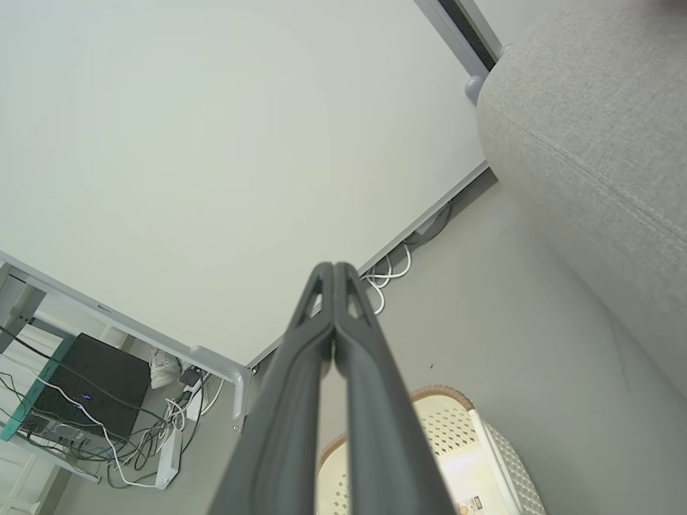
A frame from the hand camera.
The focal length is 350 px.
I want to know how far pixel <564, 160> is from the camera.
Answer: Roughly 264 millimeters
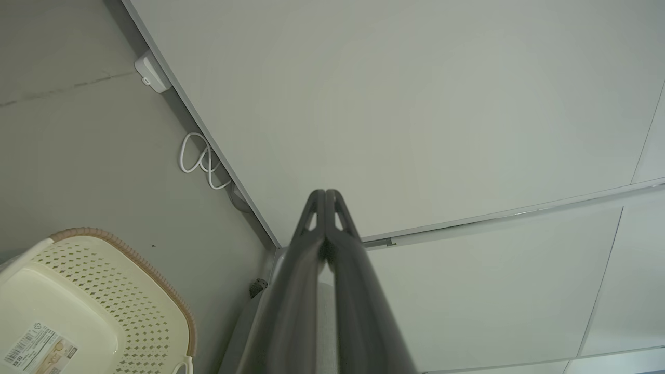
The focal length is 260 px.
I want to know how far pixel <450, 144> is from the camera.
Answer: Roughly 700 millimeters
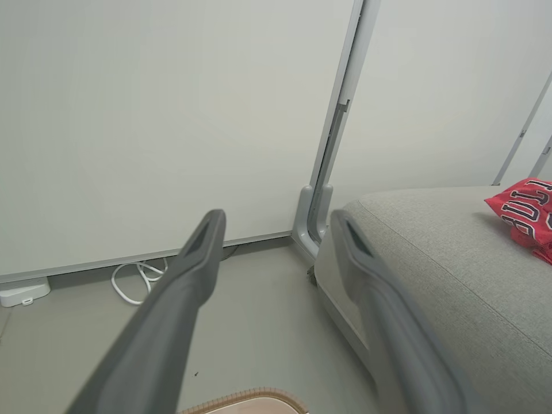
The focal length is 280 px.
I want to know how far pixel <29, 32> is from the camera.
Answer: Roughly 422 millimeters
